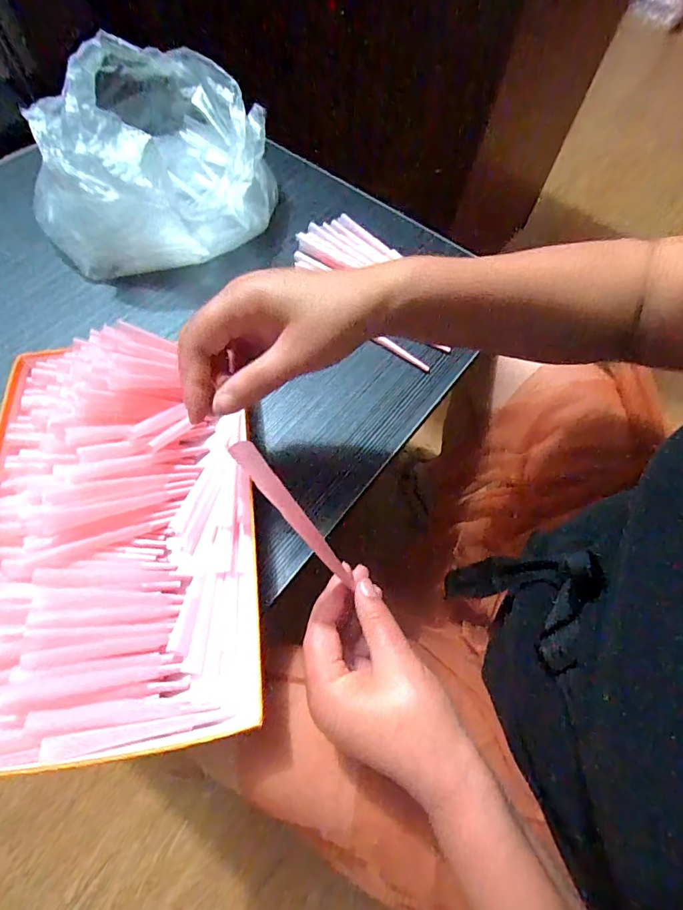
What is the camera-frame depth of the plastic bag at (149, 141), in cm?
47.3
